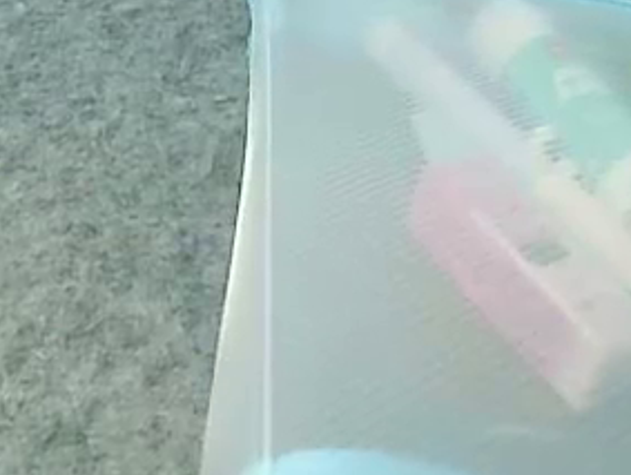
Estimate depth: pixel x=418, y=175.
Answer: 213 mm
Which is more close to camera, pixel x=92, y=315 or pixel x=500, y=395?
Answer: pixel x=500, y=395
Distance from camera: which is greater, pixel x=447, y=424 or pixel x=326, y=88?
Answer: pixel x=326, y=88
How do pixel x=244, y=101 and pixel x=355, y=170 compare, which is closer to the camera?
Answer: pixel x=355, y=170
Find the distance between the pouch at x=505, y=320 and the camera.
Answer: 188 mm
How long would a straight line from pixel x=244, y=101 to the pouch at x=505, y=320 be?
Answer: 100 mm
